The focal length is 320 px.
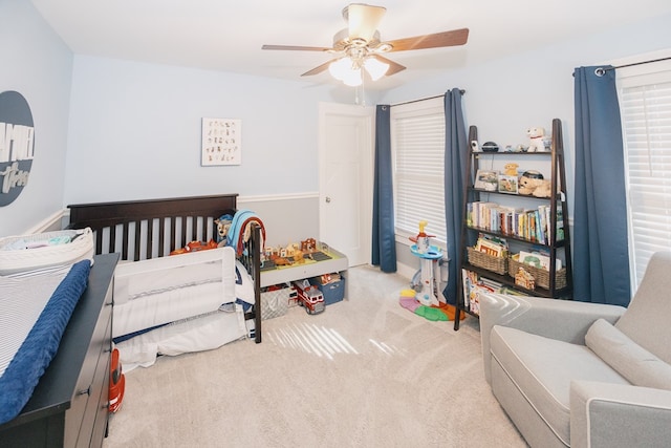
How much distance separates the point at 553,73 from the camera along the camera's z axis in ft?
7.75

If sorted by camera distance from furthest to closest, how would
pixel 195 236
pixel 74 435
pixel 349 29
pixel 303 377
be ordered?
pixel 195 236, pixel 303 377, pixel 349 29, pixel 74 435

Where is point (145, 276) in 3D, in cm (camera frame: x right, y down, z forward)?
(-139, 38, 229)

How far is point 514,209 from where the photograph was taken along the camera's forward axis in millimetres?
2494

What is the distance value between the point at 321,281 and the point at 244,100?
202cm

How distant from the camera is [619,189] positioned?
2.01 meters

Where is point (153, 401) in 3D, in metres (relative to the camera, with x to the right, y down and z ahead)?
(-1.08, 1.05, 1.87)

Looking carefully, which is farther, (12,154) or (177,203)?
(177,203)

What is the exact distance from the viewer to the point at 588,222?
2.15m

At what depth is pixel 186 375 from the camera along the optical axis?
210cm

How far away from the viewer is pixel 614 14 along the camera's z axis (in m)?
1.88

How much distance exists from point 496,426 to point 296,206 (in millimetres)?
2692

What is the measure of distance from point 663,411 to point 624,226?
4.40ft

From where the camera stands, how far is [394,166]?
4.01 m

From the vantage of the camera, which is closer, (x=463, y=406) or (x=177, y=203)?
(x=463, y=406)

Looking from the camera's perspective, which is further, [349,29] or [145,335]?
[145,335]

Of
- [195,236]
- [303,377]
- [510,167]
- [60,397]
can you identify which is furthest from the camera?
[195,236]

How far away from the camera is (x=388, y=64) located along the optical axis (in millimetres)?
1838

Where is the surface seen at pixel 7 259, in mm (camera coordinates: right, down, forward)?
(-1285, 140, 1235)

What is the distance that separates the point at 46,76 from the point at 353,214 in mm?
3124

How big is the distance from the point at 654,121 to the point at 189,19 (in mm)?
2966

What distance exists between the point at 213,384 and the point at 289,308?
3.75 feet

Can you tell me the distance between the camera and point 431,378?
6.78 ft
